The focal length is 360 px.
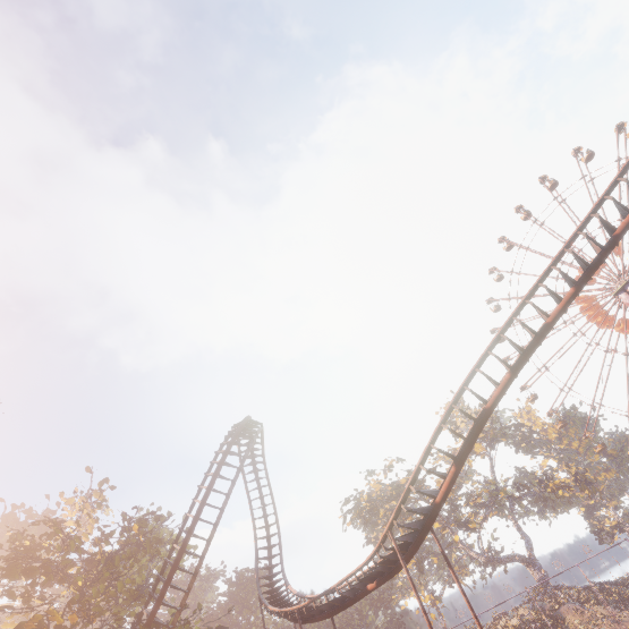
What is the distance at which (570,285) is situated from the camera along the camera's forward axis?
1522 cm

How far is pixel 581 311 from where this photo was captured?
4941 cm

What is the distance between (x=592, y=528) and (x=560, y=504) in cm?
820

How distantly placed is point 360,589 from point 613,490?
74846mm

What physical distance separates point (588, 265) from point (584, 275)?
50 cm

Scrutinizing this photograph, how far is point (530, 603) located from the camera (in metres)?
44.8

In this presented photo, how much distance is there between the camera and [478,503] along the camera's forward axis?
55.1 metres

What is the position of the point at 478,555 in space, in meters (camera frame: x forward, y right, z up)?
(49.66, 23.47, -34.23)

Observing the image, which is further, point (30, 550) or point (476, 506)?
point (476, 506)

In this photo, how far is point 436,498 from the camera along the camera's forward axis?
48.6ft

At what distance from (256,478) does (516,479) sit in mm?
64246

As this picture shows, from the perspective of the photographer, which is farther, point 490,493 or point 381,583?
point 490,493

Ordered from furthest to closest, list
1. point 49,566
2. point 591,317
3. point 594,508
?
point 594,508
point 591,317
point 49,566

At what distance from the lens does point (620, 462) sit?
66.6 m

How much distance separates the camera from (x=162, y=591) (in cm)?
2110

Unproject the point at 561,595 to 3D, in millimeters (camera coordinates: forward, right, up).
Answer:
(44688, 32073, -36343)

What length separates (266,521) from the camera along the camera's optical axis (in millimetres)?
33831

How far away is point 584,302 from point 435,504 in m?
48.9

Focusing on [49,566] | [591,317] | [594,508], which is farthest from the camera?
[594,508]

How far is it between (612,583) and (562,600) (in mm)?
9057

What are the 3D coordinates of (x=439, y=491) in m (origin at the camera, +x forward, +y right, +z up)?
(15.31, 5.46, -7.67)

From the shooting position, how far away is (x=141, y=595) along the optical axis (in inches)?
923

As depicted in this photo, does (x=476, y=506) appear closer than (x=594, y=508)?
Yes
